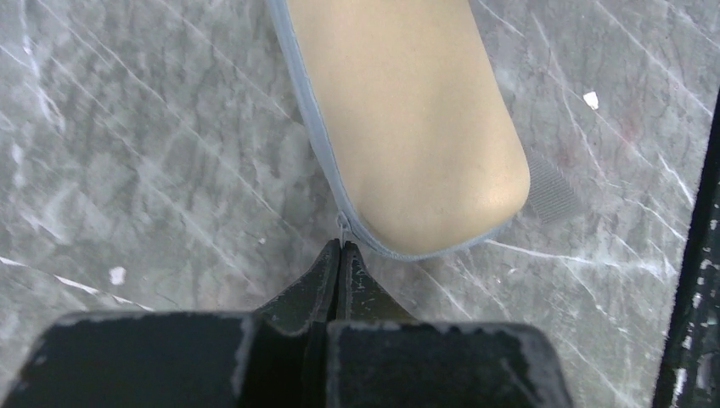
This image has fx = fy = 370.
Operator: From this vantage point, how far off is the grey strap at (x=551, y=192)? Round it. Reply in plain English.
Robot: Looks like 0.18 m.
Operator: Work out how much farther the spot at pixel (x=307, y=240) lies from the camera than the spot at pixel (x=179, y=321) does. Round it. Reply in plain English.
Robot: By about 0.13 m.
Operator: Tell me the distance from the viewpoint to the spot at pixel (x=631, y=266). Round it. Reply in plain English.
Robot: That's 0.19 m.
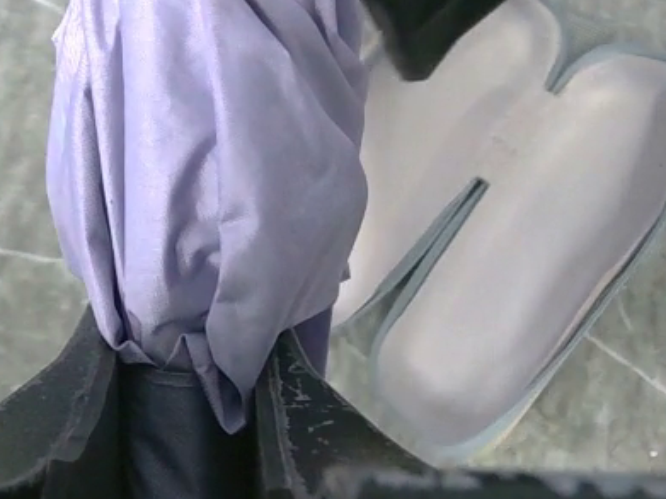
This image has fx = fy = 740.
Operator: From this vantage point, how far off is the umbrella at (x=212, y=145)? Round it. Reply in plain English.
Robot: Looks like 0.11 m.
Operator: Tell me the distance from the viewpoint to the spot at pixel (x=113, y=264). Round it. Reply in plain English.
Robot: That's 0.11 m.
